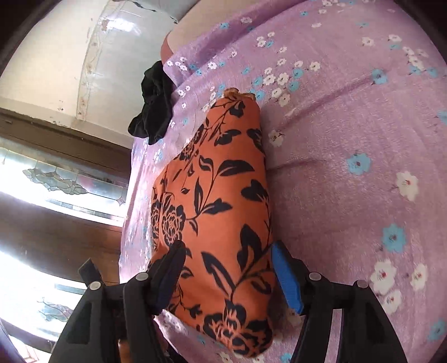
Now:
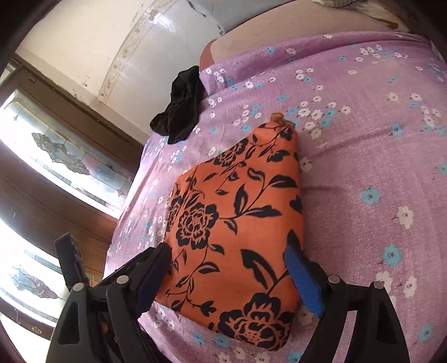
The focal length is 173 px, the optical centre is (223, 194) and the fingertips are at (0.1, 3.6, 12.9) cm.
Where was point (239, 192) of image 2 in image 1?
[196, 188]
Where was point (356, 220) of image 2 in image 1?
[343, 196]
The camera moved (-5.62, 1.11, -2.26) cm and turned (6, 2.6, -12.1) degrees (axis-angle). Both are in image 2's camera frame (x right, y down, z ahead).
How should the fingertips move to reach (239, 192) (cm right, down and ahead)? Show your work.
Match in image 1: (196, 188)
Lens distortion: small
With the camera's turn undone = (196, 188) rotated by (-6, -2.6, 12.1) degrees = (188, 200)
Shift in x = 188 - 239 = -51 px
Pixels from centre = 188 - 223 = -35 px
Depth = (focal length · move right - pixels from centre · move ahead) / shift = (173 · (-5.62) - (-35) · (-2.26)) / (-51) = (-972.26 - 79.1) / (-51) = -1051.36 / (-51) = 20.6 cm
Right of the camera = (x - centre x) · depth / focal length = (239 - 223) · 20.6 / 173 = 1.9 cm
Down from the camera = (y - centre y) · depth / focal length = (192 - 194) · 20.6 / 173 = -0.2 cm
Offset = (right, down, depth) - fingertips = (1.9, -0.2, 20.6) - (0.1, 3.6, 12.9) = (1.8, -3.8, 7.7) cm
Between the fingers? no
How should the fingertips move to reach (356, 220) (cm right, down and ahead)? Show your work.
Match in image 1: (343, 196)
Lens distortion: too large to triangulate
Estimated depth ≈ 15.1 cm
Right of the camera ≈ 15.0 cm
Down from the camera ≈ 2.9 cm
Offset = (right, down, depth) - fingertips = (15.0, 2.9, 15.1) - (0.1, 3.6, 12.9) = (14.9, -0.7, 2.2) cm
Between the fingers? no
